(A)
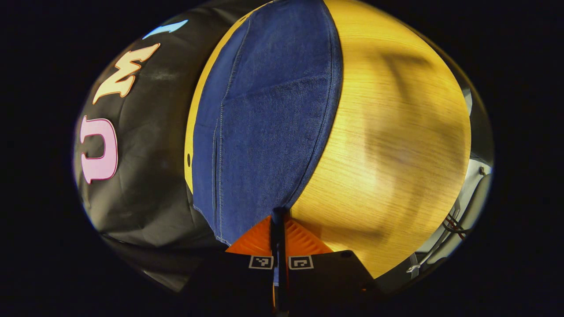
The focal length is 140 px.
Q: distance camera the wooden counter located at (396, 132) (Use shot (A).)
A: around 6 cm
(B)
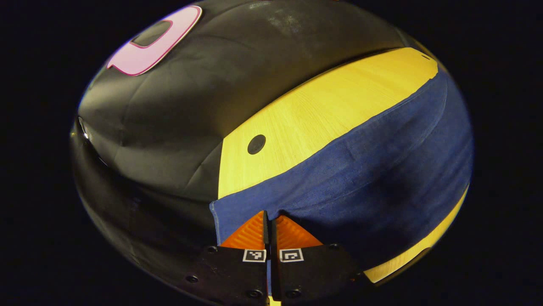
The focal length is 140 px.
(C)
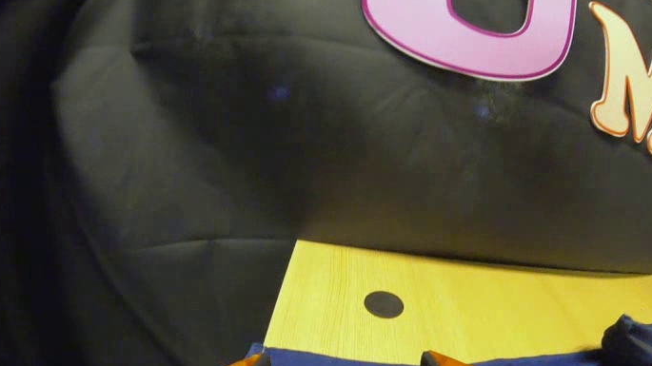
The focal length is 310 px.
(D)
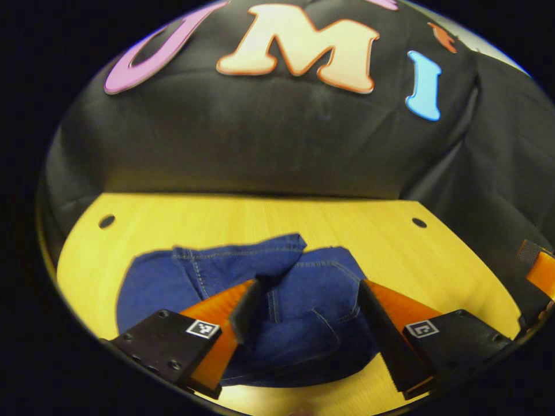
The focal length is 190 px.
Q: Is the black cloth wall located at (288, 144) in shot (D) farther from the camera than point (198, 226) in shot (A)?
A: no
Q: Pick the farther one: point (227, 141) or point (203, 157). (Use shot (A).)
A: point (203, 157)
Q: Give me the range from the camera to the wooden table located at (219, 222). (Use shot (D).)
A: around 37 cm
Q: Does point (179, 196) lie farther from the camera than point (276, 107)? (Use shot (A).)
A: yes
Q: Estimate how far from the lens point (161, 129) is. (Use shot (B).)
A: around 34 cm
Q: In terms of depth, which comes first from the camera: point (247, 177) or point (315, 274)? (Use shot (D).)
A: point (315, 274)
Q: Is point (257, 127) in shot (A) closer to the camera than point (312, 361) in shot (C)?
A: yes
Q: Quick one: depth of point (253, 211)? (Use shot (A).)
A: around 17 cm
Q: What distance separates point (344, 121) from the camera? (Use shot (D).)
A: around 32 cm
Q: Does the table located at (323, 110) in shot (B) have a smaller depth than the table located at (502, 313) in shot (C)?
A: yes
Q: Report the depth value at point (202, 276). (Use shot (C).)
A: around 47 cm
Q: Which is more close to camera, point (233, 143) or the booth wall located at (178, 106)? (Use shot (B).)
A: the booth wall located at (178, 106)
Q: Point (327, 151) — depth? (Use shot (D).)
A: around 37 cm
